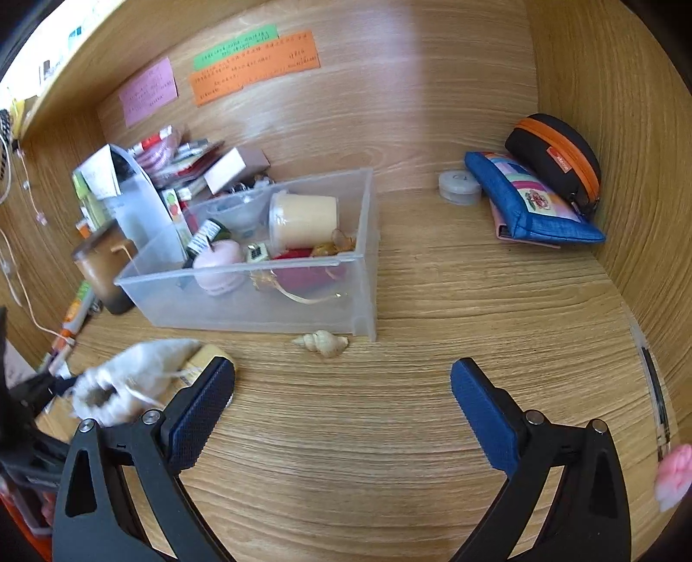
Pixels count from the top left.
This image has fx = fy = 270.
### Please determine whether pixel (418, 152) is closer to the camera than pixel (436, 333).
no

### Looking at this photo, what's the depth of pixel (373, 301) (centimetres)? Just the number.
17.7

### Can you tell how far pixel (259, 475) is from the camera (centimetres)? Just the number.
12.9

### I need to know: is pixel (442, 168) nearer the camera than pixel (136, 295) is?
no

